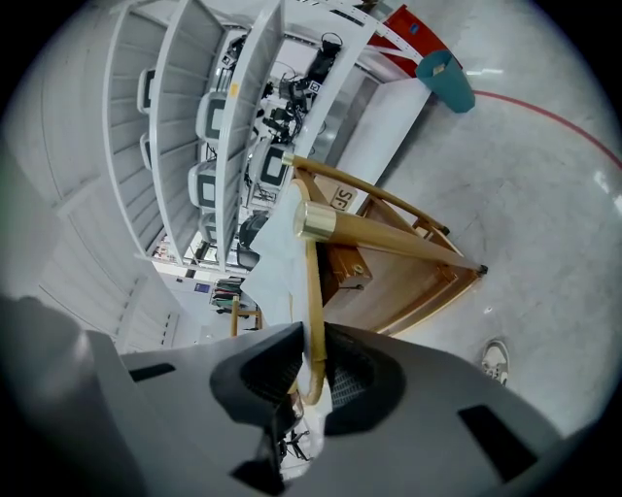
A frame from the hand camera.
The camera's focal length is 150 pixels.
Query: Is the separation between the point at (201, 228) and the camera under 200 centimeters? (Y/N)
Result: Y
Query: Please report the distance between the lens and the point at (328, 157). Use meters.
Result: It's about 1.233 meters away.
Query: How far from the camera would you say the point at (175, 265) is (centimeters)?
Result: Somewhere near 112.5 centimeters.
